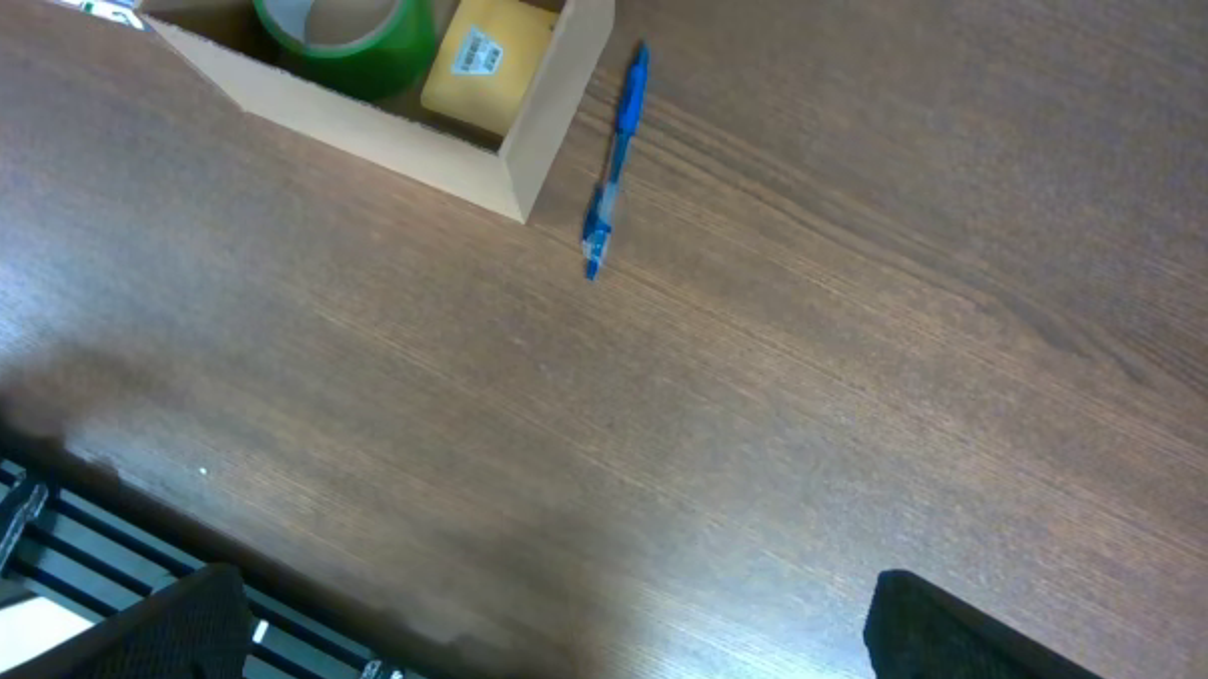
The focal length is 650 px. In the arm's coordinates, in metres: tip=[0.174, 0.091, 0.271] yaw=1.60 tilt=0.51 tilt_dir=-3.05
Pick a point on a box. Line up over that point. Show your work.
Box: pixel (387, 131)
Where the gripper would land: (578, 458)
Offset right in the image ≈ -0.094 m
Offset up in the image ≈ 0.162 m
Image right, in the arm's axes = (cos(yaw), sin(yaw)) = (cos(1.60), sin(1.60)) = (-0.029, 1.000)
Image up, in the arm's axes = (-sin(yaw), cos(yaw)) = (-1.000, -0.029)
Move = offset right × image right + offset up × image up = -0.094 × (-0.029, 1.000) + 0.162 × (-1.000, -0.029) = (-0.159, -0.099) m
Target = tip + move = (0.174, 0.091) + (-0.159, -0.099) = (0.015, -0.008) m
Distance to move = √((-0.159)² + (-0.099)²) = 0.187 m
Lined up before the move (within 0.02 m)? 0.187 ≥ 0.02, so no
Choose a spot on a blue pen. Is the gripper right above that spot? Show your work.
Blue pen: pixel (614, 161)
Where the gripper would land: (578, 458)
Offset right in the image ≈ 0.019 m
Offset up in the image ≈ 0.175 m
Image right, in the arm's axes = (cos(yaw), sin(yaw)) = (cos(1.60), sin(1.60)) = (-0.029, 1.000)
Image up, in the arm's axes = (-sin(yaw), cos(yaw)) = (-1.000, -0.029)
Move = offset right × image right + offset up × image up = 0.019 × (-0.029, 1.000) + 0.175 × (-1.000, -0.029) = (-0.176, 0.014) m
Target = tip + move = (0.174, 0.091) + (-0.176, 0.014) = (-0.002, 0.105) m
Distance to move = √((-0.176)² + 0.014²) = 0.177 m
Lined up (within 0.02 m)? 0.177 ≥ 0.02, so no
